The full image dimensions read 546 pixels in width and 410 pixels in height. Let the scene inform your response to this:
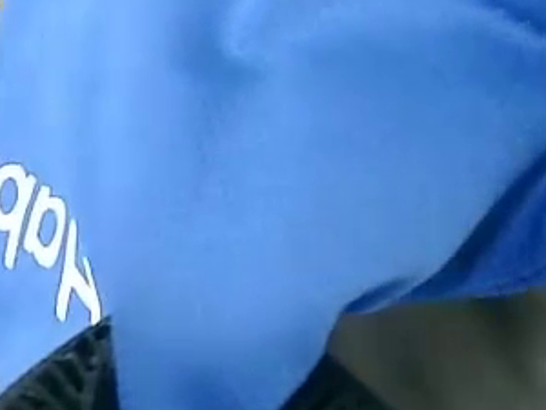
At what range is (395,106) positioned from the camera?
0.371 feet

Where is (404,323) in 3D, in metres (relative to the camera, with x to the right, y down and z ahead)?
(0.037, 0.033, 0.232)

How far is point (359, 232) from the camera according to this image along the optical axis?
11.0cm

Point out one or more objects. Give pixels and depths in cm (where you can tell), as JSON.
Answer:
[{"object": "olive shirt", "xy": [541, 405], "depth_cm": 23.6}, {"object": "blue shirt", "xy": [306, 115]}]

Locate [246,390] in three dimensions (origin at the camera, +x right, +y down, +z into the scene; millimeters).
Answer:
(-4, 25, 109)

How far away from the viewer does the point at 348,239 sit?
0.361 ft

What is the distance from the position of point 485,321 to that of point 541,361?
0.065ft

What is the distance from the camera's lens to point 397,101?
0.371ft

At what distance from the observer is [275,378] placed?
0.109m

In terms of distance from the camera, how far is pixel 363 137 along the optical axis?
4.42 inches

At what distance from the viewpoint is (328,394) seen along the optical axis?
0.111 metres

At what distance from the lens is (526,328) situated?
23.5cm
